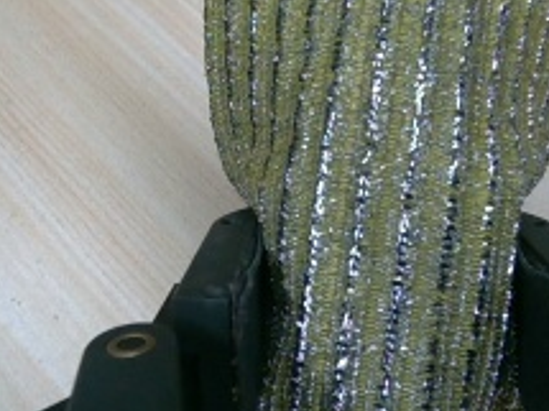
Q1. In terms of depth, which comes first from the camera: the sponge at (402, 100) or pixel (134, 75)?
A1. sponge at (402, 100)

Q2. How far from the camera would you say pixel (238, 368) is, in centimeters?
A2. 7.6

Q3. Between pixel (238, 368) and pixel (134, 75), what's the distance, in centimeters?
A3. 14.3

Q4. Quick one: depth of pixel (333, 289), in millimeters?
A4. 80

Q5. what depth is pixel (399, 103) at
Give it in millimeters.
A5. 74

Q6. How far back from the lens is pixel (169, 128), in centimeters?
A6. 18.9

